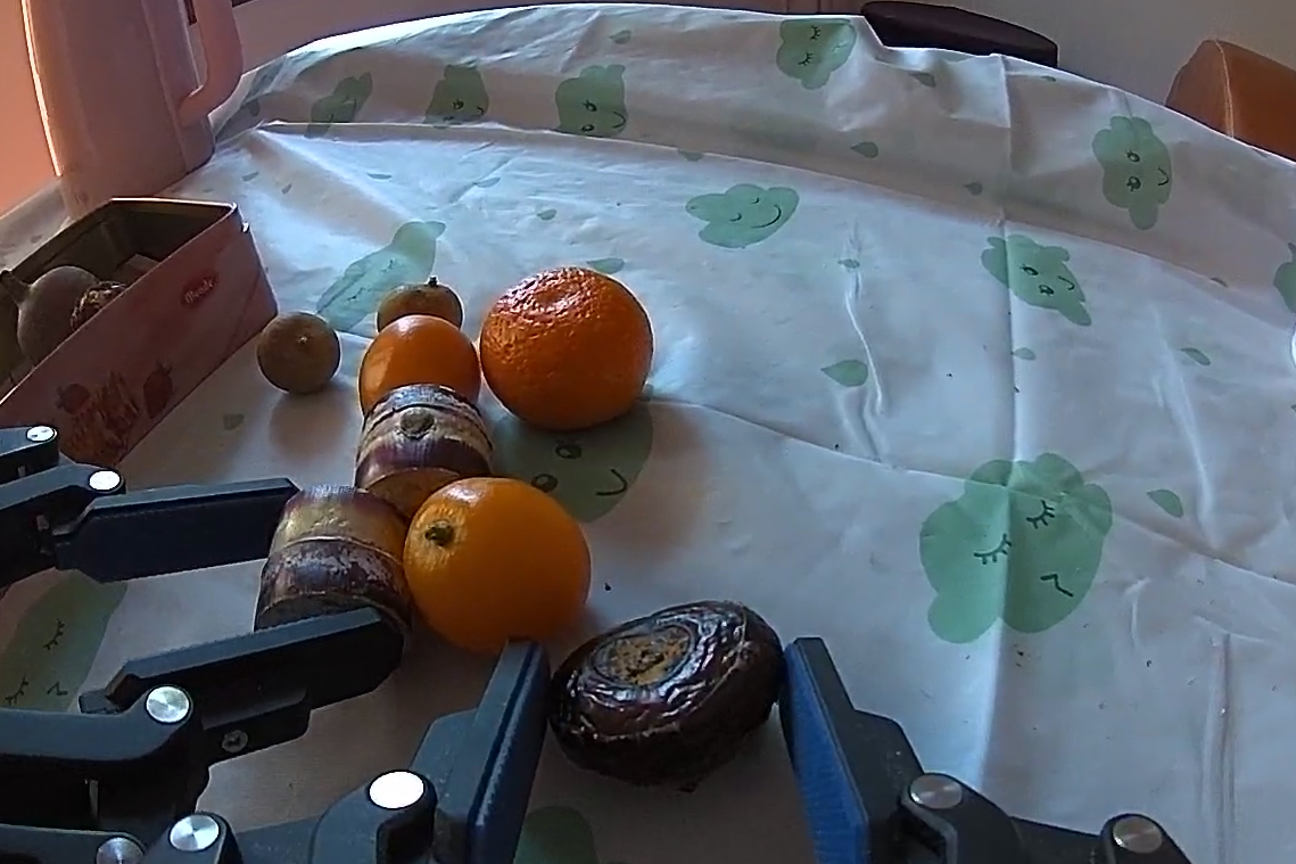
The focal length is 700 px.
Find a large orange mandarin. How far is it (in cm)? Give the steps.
Location: (566, 342)
Opposite edges: (479, 348), (652, 348)
Size in pixels = 652 - 479 = 173 px
Actual size ≈ 4.5 cm
Distance from the camera = focal length · actual size / size in pixels = 700 · 4.5 / 173 = 18.2 cm
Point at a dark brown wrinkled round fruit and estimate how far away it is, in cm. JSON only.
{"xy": [653, 700], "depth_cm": 10.6}
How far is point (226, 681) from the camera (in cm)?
9.1
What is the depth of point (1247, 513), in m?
0.156
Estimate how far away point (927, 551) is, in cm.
15.4
